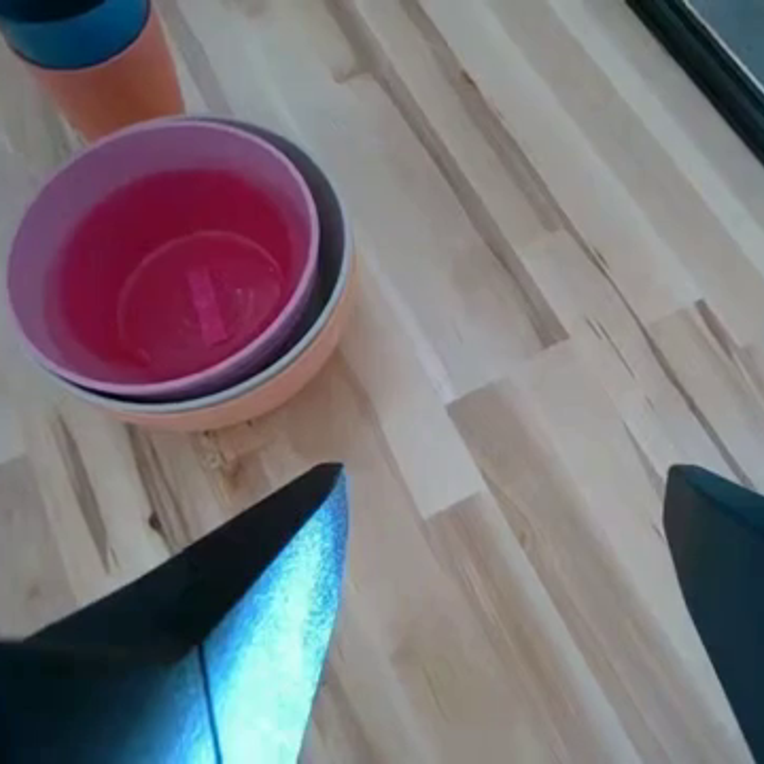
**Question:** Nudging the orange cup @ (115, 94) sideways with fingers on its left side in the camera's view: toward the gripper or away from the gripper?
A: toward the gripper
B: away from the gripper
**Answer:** A: toward the gripper

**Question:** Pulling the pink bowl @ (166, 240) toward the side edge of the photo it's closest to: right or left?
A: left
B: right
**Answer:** A: left

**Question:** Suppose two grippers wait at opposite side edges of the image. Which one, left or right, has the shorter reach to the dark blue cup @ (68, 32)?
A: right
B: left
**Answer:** B: left

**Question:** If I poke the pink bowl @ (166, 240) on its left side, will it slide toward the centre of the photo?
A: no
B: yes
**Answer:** B: yes

